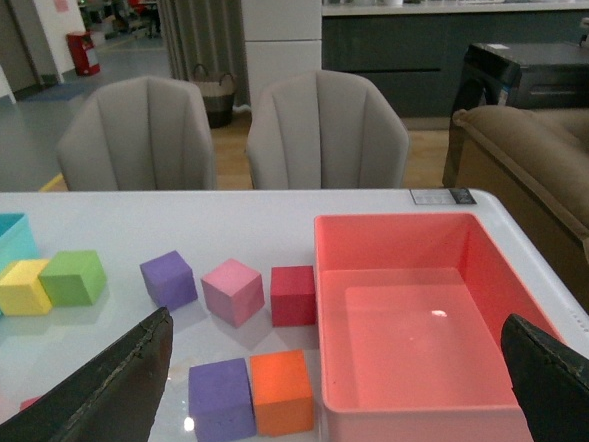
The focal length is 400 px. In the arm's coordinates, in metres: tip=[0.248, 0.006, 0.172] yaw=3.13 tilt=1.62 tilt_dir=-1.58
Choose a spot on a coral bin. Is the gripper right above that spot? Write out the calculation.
Coral bin: at (424, 435)
Where the gripper would land: below the picture
Offset right in the picture ~ 0.095 m
Offset up in the picture ~ 0.163 m
Picture right, in the arm's axes = (cos(yaw), sin(yaw)) = (cos(3.13), sin(3.13)) = (-1.000, 0.012)
Picture up, in the arm's axes = (-sin(yaw), cos(yaw)) = (-0.012, -1.000)
Move = offset right * picture right + offset up * picture up = 0.095 * (-1.000, 0.012) + 0.163 * (-0.012, -1.000) = (-0.097, -0.162) m
New position = tip + move = (0.248, 0.006) + (-0.097, -0.162) = (0.151, -0.156) m
Length of the move = sqrt((-0.097)**2 + (-0.162)**2) = 0.189 m
Lined up (within 0.02 m)? 0.189 >= 0.02, so no
